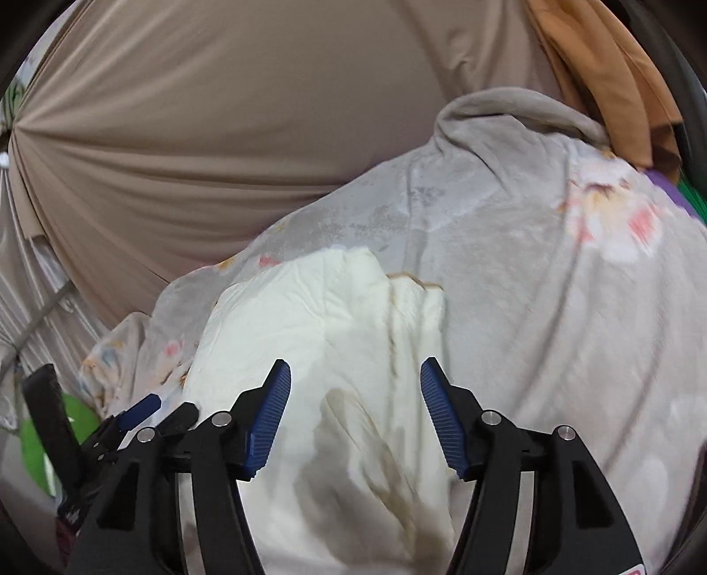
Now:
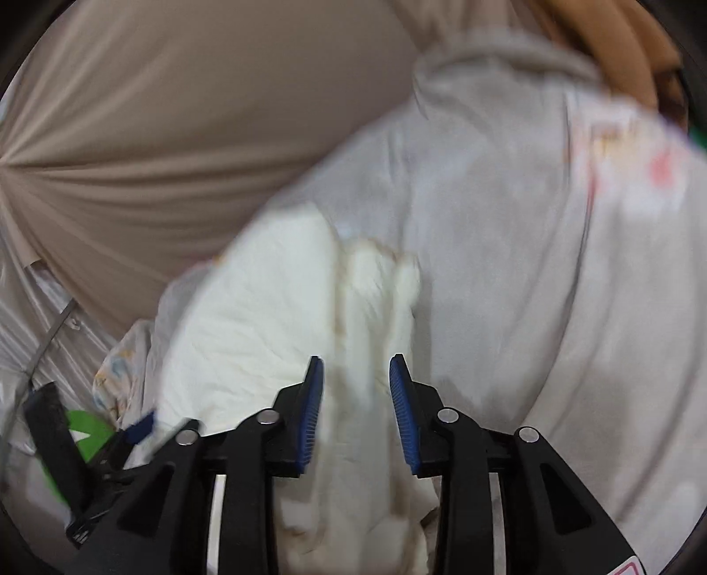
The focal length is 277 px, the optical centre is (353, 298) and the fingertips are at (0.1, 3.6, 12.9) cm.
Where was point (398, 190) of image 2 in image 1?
[415, 222]
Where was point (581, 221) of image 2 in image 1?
[569, 262]
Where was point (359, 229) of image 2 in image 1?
[379, 252]
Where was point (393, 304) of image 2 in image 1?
[423, 317]
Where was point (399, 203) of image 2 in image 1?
[415, 234]
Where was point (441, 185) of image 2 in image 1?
[454, 221]
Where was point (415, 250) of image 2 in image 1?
[431, 275]
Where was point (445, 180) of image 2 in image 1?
[457, 217]
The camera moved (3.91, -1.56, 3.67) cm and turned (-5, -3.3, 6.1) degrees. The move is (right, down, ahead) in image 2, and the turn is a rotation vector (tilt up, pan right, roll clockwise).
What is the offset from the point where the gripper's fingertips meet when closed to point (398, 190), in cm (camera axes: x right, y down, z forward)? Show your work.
Same point in image 1: (415, 222)
Lens distortion: small
With the camera's turn undone = (415, 222) rotated by (5, 3.3, -6.1) degrees = (424, 187)
Disparity in x = 424 - 398 = 26 px
Pixels from centre = 424 - 353 = 71 px
Depth = (focal length · move right - pixels from centre · move ahead) / disparity = (277 · 3.91 - 71 · 3.67) / 26 = (1083.07 - 260.57) / 26 = 822.5 / 26 = 31.6 cm
Right of the camera ≈ 5.5 cm
Down from the camera ≈ -13.1 cm
Offset = (right, down, depth) - fingertips = (5.5, -13.1, 31.6) - (0.1, 3.6, 12.9) = (5.4, -16.7, 18.7) cm
Would the fingertips close on that exact spot? no
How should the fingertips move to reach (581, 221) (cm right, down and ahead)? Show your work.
Same point in image 1: (569, 262)
Lens distortion: too large to triangulate
Depth ≈ 13.9 cm
Right of the camera ≈ 16.0 cm
Down from the camera ≈ -5.4 cm
Offset = (right, down, depth) - fingertips = (16.0, -5.4, 13.9) - (0.1, 3.6, 12.9) = (15.9, -9.0, 1.0) cm
Would the fingertips close on that exact spot? no
